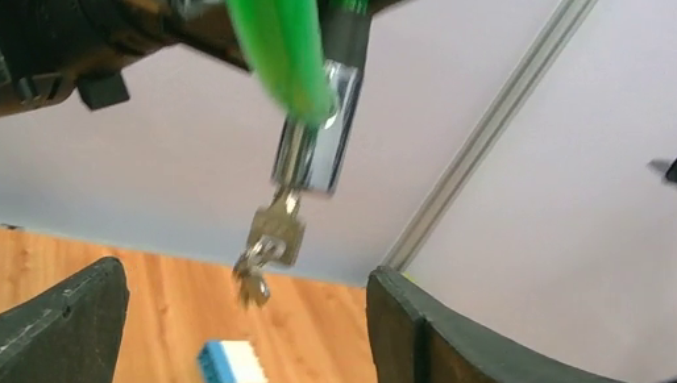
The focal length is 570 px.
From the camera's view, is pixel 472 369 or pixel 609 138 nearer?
pixel 472 369

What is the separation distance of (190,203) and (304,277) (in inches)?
10.49

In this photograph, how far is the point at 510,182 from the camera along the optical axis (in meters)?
0.914

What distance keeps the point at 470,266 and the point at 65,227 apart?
2.058 feet

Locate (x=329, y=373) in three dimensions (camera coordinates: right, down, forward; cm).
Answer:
(-1.3, 24.3, 75.6)

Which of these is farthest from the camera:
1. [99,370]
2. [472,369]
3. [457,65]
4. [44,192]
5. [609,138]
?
[457,65]

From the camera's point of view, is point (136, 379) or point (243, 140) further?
point (243, 140)

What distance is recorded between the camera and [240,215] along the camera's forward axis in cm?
87.8

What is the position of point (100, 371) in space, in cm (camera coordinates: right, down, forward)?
(-5.3, 4.1, 12.1)

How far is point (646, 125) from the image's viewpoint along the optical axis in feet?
2.533

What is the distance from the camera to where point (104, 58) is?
0.859 ft

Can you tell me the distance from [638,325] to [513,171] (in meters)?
0.289

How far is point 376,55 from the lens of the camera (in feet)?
2.660

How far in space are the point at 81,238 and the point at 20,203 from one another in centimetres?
10.1

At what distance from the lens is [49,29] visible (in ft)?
0.848

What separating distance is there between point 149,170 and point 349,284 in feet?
1.455

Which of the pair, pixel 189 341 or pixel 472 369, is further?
pixel 189 341

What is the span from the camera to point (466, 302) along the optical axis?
92.4 centimetres

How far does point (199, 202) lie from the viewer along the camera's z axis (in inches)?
32.79

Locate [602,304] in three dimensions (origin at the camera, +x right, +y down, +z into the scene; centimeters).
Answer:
(33.2, 14.4, 75.8)

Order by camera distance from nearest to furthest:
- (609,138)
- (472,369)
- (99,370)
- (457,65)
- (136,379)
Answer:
(472,369)
(99,370)
(136,379)
(609,138)
(457,65)

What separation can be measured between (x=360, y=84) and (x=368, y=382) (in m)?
0.672

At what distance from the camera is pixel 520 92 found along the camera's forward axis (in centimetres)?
92.5
